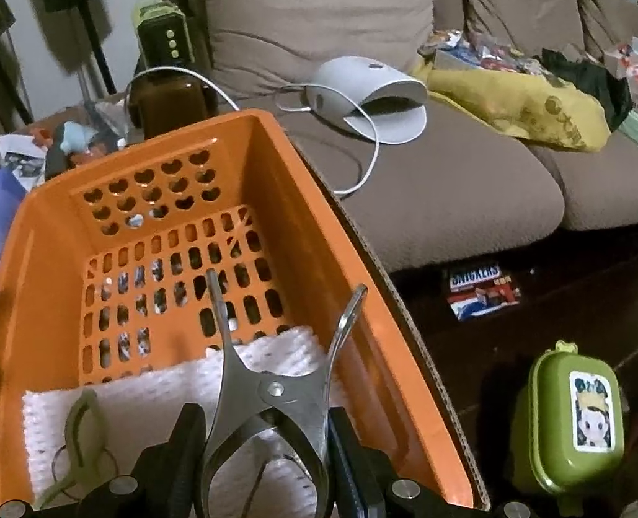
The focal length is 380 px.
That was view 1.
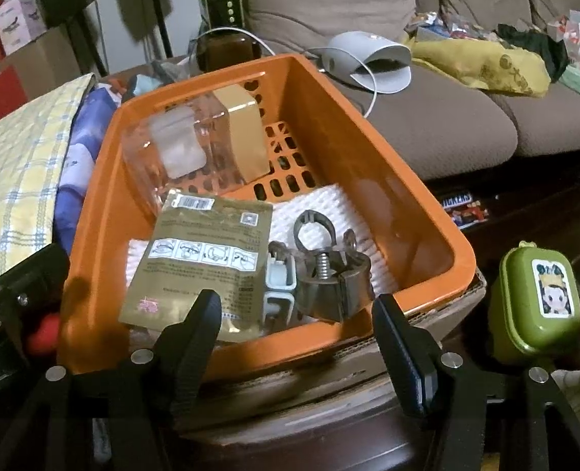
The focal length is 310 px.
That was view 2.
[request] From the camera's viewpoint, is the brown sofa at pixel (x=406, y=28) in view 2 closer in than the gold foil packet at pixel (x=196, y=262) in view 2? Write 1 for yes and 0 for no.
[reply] 0
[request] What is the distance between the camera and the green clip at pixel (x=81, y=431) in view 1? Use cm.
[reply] The camera's distance to the green clip at pixel (x=81, y=431) in view 1 comes out to 16.9 centimeters.
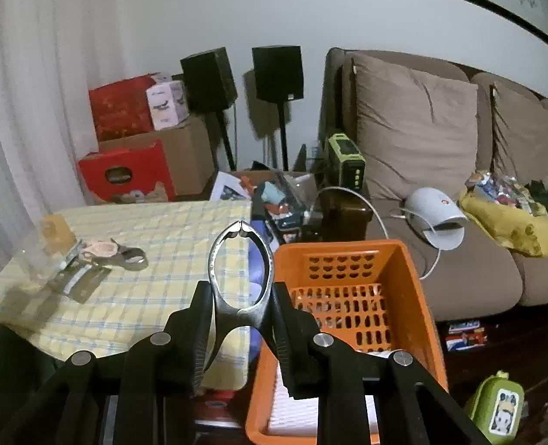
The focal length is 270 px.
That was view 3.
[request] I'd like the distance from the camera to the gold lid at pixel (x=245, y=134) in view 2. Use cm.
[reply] Looking through the camera, the gold lid at pixel (x=245, y=134) in view 2 is about 26.7 centimeters away.
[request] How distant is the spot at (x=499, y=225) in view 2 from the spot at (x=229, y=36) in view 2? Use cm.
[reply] distance from the spot at (x=229, y=36) in view 2 to the spot at (x=499, y=225) in view 2 is roughly 90.9 centimeters
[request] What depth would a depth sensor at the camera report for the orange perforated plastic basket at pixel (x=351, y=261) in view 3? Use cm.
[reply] The camera's distance to the orange perforated plastic basket at pixel (x=351, y=261) in view 3 comes out to 47.6 centimeters.
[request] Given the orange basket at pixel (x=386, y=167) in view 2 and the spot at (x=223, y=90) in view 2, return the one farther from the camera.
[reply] Comparing the orange basket at pixel (x=386, y=167) in view 2 with the spot at (x=223, y=90) in view 2, the object at greater depth is the spot at (x=223, y=90) in view 2.
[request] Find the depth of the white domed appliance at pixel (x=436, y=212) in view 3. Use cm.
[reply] The depth of the white domed appliance at pixel (x=436, y=212) in view 3 is 63.6 centimeters.
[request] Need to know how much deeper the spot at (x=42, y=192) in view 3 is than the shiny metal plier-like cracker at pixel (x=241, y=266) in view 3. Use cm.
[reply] With the shiny metal plier-like cracker at pixel (x=241, y=266) in view 3 set to zero depth, the spot at (x=42, y=192) in view 3 sits at 15.5 centimeters.
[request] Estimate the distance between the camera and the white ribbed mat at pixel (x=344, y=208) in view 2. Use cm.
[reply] The camera's distance to the white ribbed mat at pixel (x=344, y=208) in view 2 comes out to 25.2 centimeters.
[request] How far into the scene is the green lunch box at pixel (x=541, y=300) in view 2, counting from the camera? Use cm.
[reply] The camera is separated from the green lunch box at pixel (x=541, y=300) in view 2 by 46.6 centimeters.
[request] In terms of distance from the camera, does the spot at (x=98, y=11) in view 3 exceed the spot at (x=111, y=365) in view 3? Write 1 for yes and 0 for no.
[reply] 1
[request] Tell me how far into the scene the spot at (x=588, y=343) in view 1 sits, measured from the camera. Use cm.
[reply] The depth of the spot at (x=588, y=343) in view 1 is 78.7 centimeters.
